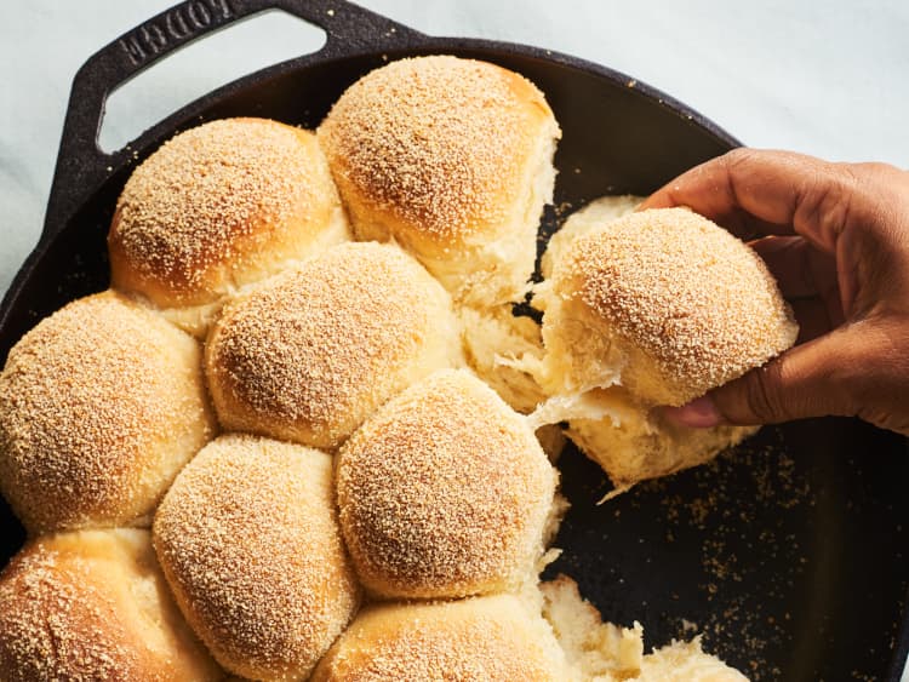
(1) In this picture, how far from the camera is the torn bread roll located at 652,337?
Solution: 42cm
(2) In this picture, how far from the camera is point 612,36?
Solution: 56cm
(3) In this picture, how far from the camera is point 707,254?
Solution: 42cm
(4) In this picture, how far from the camera is point 377,543?
Solution: 41cm
(5) In this picture, how far from the camera is point 302,96?
Solution: 49cm
(6) Estimate how far point 302,96 lies from the torn bread roll located at 652,337 in the physical scene.
Solution: 16cm
(7) Between point 612,36 and point 377,543, what's the distance?
Solution: 26cm
